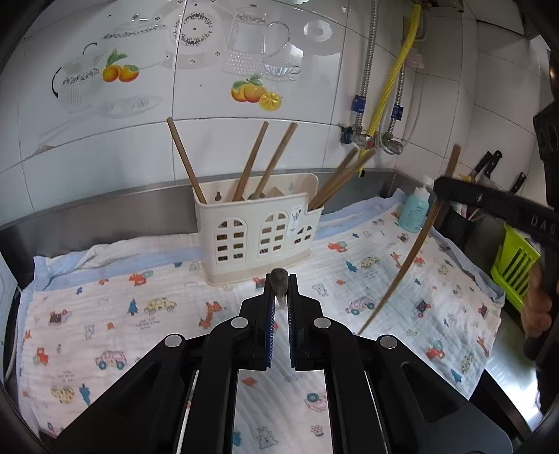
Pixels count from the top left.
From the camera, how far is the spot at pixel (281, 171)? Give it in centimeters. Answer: ~44.3 cm
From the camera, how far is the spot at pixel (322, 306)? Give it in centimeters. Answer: ~30.2 cm
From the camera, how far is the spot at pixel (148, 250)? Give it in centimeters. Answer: ~32.7 cm
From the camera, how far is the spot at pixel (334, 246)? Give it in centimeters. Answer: ~43.4 cm
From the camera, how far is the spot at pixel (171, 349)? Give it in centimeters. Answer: ~6.1 cm
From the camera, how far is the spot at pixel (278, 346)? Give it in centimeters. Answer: ~24.2 cm
